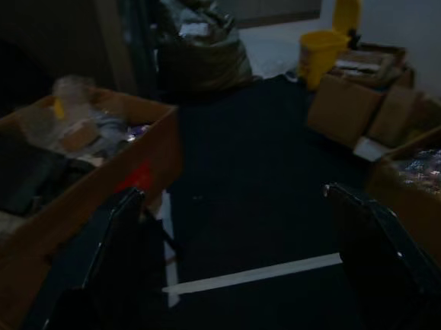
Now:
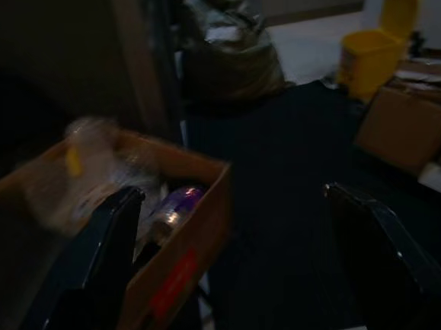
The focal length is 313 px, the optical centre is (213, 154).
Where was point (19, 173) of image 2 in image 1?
[17, 115]
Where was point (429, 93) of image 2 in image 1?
[359, 78]
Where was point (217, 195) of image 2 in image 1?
[166, 127]
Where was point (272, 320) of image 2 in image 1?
[224, 259]
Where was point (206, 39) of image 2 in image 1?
[180, 33]
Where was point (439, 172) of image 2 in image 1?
[368, 144]
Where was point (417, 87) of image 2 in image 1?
[351, 74]
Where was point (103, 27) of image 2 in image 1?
[84, 9]
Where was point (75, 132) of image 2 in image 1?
[60, 86]
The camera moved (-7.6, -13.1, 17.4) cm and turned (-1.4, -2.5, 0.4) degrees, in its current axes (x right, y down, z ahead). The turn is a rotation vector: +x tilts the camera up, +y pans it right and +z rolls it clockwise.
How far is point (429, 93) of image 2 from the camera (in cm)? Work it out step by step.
In image 1: (359, 78)
Lens distortion: small
Without the rotation = (359, 78) rotated by (1.4, 2.5, -0.4) degrees = (376, 67)
Shift in x = 376 - 429 = -53 px
Pixels from centre = 376 - 213 = 163 px
Depth = (focal length * move right - pixels from centre * move ahead) / shift = (313 * (-7.6) - 163 * 17.4) / (-53) = (-2378.8 - 2836.2) / (-53) = -5215 / (-53) = 98.4 cm
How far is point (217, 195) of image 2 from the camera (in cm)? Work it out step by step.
In image 1: (166, 127)
Lens distortion: small
Without the rotation = (166, 127) rotated by (1.4, 2.5, -0.4) degrees = (180, 120)
Shift in y = 120 - 195 = -75 px
Pixels from centre = 120 - 154 = -34 px
Depth = (focal length * move down - pixels from centre * move ahead) / shift = (313 * (-13.1) - (-34) * 17.4) / (-75) = (-4100.3 - (-591.6)) / (-75) = -3508.7 / (-75) = 46.8 cm
